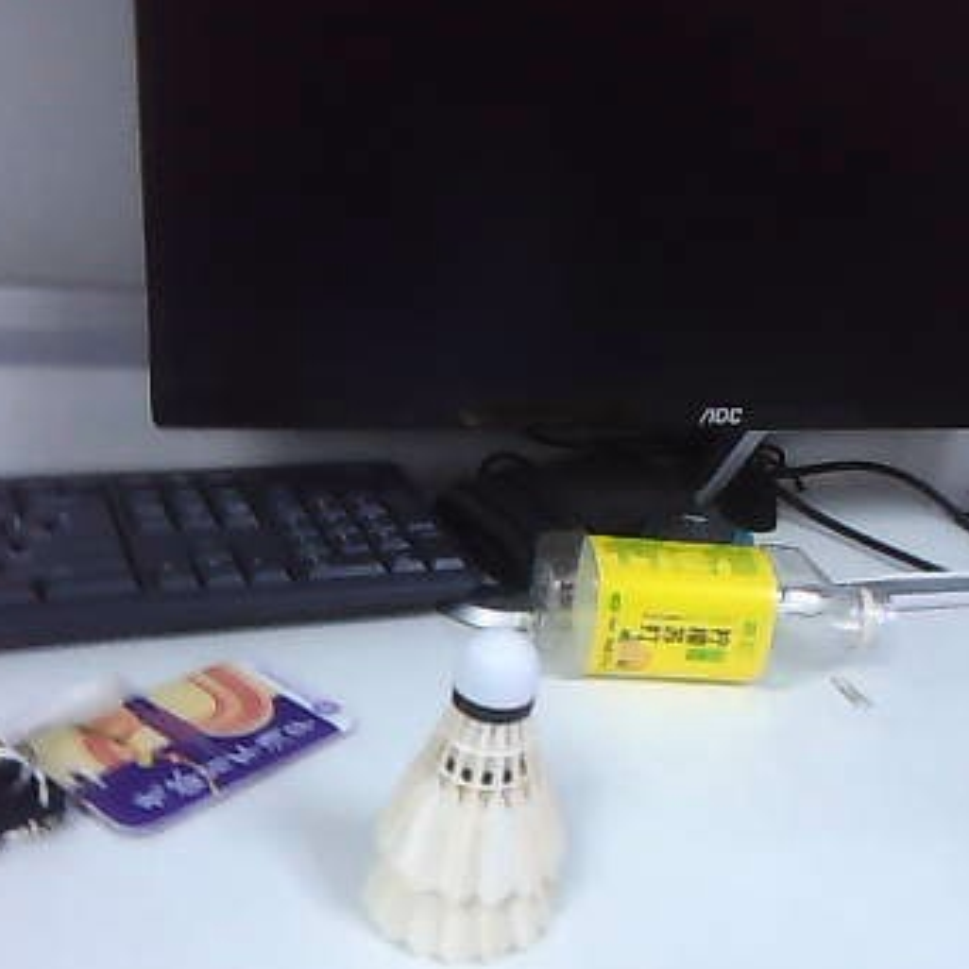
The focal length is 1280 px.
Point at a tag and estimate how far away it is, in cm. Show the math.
Position in the image: (179, 743)
Edges: (65, 790), (307, 700)
Span in pixels = sqrt((307 - 65)^2 + (790 - 700)^2) = 258 px
Actual span: about 10.1 cm
Distance = focal length * actual span / span in pixels = 1280 * 10.1 / 258 = 50.1 cm
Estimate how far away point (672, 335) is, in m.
0.62
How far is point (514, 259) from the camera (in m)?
0.57
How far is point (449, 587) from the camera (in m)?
0.60
